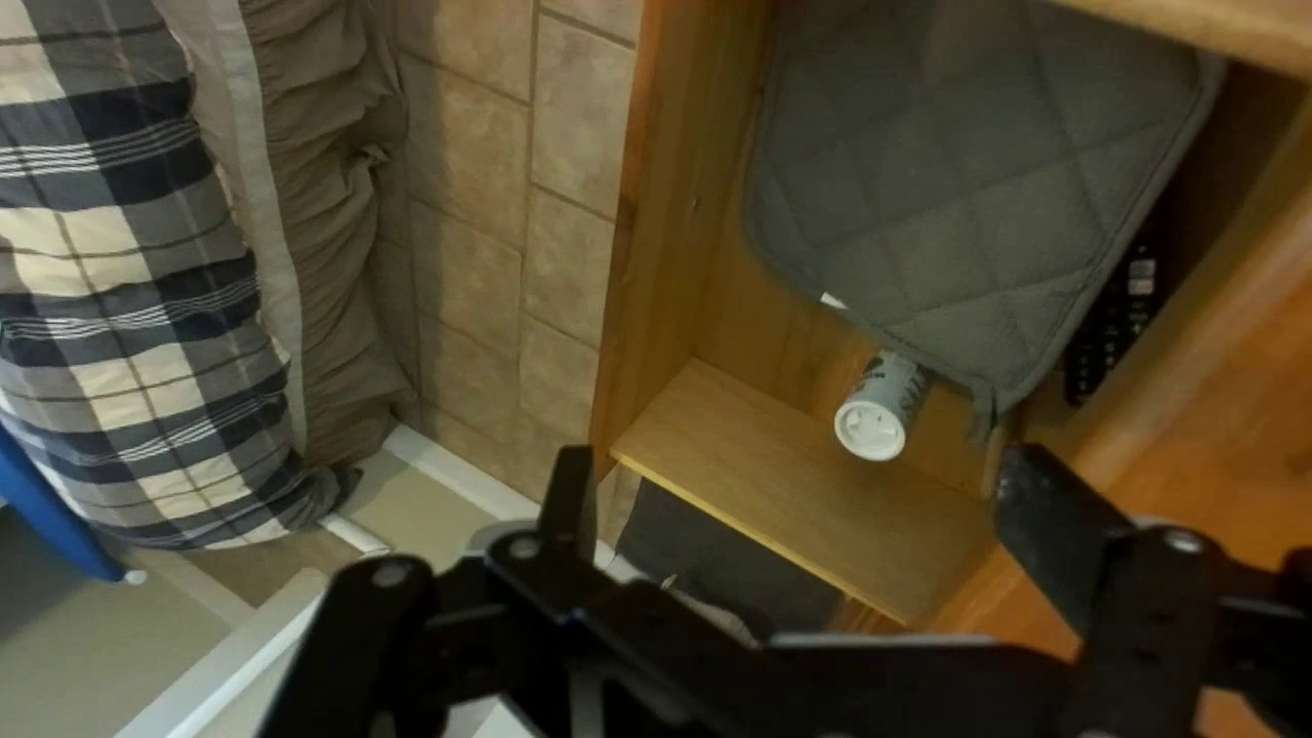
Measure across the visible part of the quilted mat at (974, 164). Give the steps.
Physical span ≈ 21.0 cm
Opposite edges: (773, 40), (1122, 256)
Span in pixels = √((1122 − 773)² + (256 − 40)²) = 410 px
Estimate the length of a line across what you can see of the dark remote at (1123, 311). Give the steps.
Physical span ≈ 9.7 cm
Opposite edges: (1067, 402), (1162, 249)
Span in pixels = √((1162 − 1067)² + (402 − 249)²) = 180 px
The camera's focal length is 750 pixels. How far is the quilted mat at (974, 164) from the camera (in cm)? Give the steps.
Depth = focal length × physical span ÷ span in pixels = 750 × 21.0 ÷ 410 = 38.4 cm
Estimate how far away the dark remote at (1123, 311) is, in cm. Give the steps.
Depth = focal length × physical span ÷ span in pixels = 750 × 9.7 ÷ 180 = 40.4 cm
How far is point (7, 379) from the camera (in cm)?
126.9
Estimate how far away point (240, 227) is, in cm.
131.8
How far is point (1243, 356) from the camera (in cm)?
16.8
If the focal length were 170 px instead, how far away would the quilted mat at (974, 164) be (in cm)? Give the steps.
Depth = focal length × physical span ÷ span in pixels = 170 × 21.0 ÷ 410 = 8.7 cm
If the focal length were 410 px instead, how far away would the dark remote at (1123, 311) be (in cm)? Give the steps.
Depth = focal length × physical span ÷ span in pixels = 410 × 9.7 ÷ 180 = 22.1 cm
